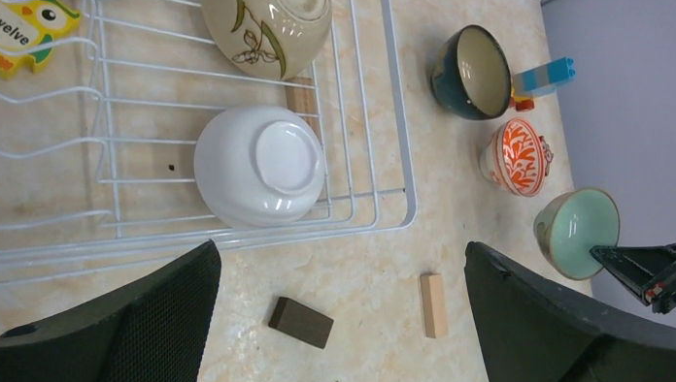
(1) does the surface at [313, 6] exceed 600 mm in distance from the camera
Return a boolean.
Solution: False
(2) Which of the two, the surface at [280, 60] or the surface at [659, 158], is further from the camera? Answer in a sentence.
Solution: Of the surface at [280, 60] and the surface at [659, 158], the one sitting further away is the surface at [659, 158].
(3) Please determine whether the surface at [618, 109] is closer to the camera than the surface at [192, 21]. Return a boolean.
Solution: False
